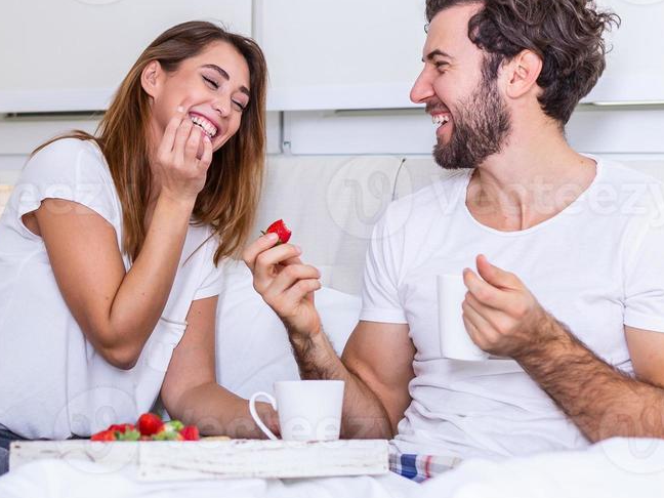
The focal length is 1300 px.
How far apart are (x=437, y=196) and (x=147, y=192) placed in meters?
0.50

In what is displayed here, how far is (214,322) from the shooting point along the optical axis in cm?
232

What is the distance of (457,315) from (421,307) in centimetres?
37

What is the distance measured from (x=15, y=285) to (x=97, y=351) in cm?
18

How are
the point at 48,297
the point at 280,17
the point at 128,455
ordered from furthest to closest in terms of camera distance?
the point at 280,17 > the point at 48,297 > the point at 128,455

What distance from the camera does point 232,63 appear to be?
7.44 feet

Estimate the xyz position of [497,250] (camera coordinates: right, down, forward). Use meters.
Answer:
(0.25, 0.00, 2.06)

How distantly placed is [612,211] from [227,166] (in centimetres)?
70

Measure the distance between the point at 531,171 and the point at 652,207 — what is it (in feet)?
0.65

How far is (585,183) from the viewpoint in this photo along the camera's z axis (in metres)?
2.07

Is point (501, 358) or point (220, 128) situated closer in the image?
point (501, 358)

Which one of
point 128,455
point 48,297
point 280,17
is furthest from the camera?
point 280,17

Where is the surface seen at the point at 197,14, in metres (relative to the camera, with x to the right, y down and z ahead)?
(-0.28, -0.49, 2.69)

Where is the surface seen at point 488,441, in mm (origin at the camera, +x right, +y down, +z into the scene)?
(226, 281, 1962)

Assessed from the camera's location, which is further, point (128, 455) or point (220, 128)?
point (220, 128)

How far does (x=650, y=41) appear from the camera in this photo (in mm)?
2307

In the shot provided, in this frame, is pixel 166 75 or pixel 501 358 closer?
pixel 501 358

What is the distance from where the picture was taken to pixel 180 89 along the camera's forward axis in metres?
2.23

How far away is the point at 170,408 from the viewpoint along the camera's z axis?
222 cm

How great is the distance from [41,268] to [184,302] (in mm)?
268

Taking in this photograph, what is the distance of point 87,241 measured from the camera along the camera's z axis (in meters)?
2.04

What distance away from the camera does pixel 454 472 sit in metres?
1.41

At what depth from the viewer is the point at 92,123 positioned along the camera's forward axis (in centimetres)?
289
